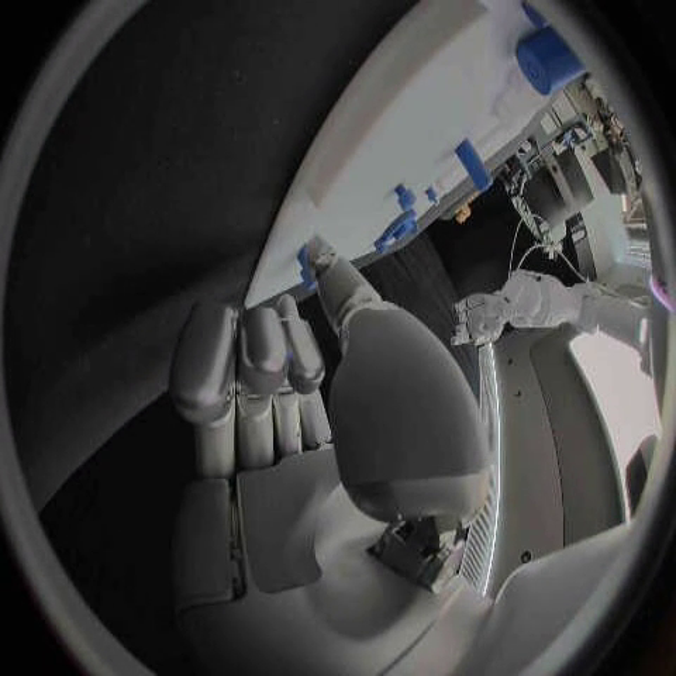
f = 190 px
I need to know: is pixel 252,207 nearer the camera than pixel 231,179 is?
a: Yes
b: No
b
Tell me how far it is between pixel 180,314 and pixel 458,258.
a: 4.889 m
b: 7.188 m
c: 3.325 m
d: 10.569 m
c
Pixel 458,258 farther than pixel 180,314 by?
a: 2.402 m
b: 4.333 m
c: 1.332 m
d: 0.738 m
a
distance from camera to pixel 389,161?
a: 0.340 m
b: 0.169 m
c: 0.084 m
c
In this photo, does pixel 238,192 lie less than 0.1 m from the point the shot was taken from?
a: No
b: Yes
b
